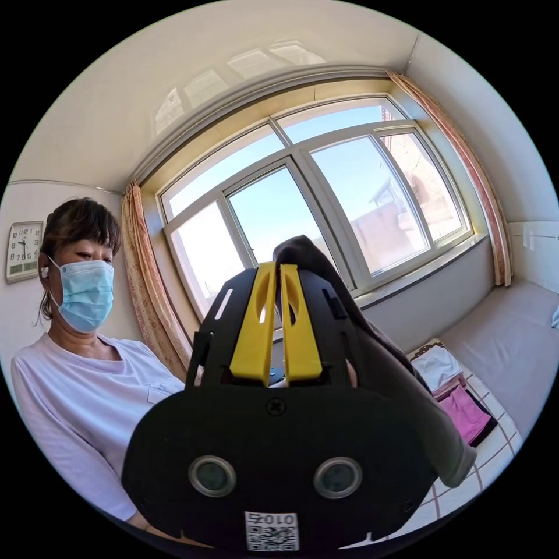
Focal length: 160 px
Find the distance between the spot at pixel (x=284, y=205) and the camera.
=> It's roughly 134.7 centimetres from the lens.
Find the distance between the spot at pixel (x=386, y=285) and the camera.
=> It's roughly 111.1 centimetres from the lens.
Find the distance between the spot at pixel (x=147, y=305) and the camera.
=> It's roughly 126.7 centimetres from the lens.
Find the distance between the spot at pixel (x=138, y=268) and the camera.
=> It's roughly 125.2 centimetres from the lens.
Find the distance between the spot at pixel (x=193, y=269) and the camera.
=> It's roughly 166.1 centimetres from the lens.
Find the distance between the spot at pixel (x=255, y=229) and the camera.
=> It's roughly 143.7 centimetres from the lens.
